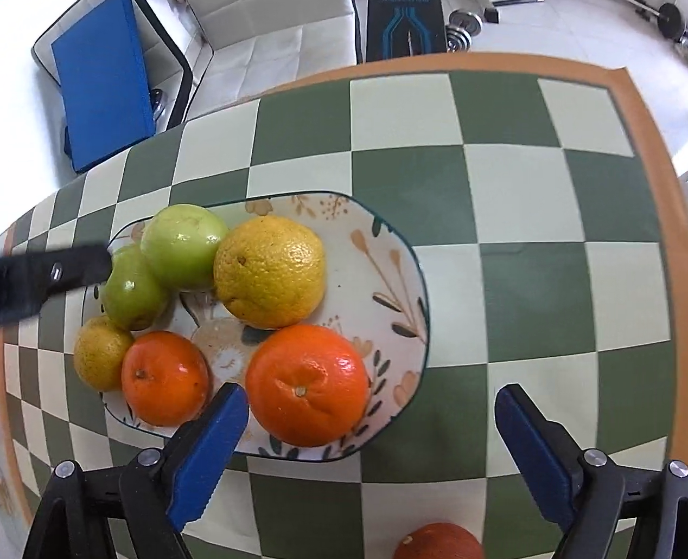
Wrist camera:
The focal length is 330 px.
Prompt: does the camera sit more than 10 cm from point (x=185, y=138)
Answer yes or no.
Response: yes

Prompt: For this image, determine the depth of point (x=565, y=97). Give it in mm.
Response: 206 mm

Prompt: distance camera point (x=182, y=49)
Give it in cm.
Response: 130.7 cm

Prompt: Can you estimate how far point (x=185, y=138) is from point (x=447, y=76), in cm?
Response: 23.9 cm

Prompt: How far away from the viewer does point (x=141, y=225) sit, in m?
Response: 0.230 m

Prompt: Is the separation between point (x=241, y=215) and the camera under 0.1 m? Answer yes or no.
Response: no

